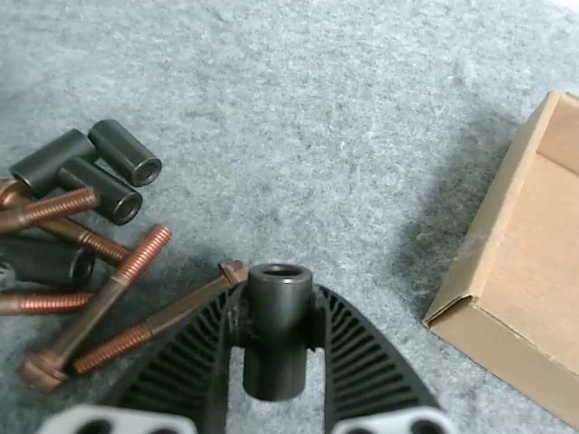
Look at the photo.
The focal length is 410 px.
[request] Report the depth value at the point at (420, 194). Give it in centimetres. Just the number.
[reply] 21.9
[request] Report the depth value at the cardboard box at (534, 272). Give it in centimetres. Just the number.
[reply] 20.3
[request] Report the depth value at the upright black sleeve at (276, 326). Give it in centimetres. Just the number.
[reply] 11.4
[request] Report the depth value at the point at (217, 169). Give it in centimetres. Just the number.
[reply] 20.5
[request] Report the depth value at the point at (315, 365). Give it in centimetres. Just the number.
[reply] 16.2
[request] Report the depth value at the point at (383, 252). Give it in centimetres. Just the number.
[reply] 19.6
